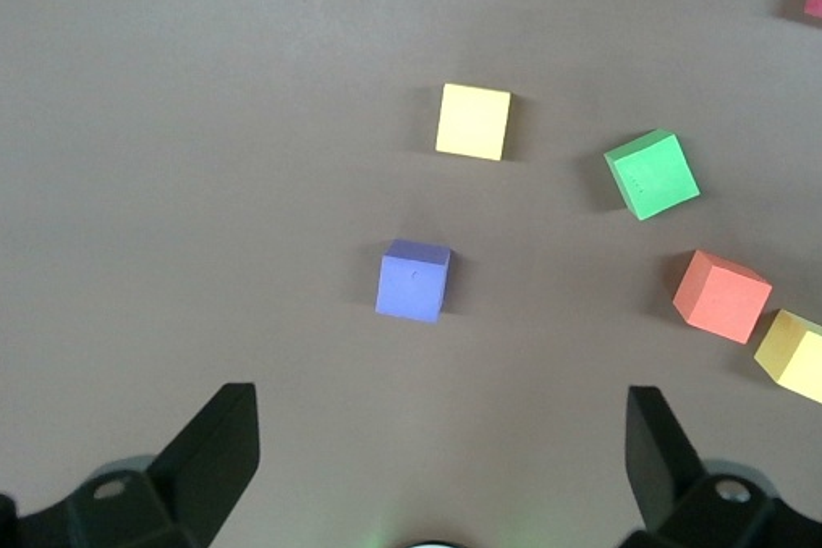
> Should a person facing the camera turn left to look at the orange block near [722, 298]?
yes
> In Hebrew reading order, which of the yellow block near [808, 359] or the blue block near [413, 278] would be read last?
the blue block
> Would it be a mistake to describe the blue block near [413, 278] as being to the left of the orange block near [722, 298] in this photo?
no
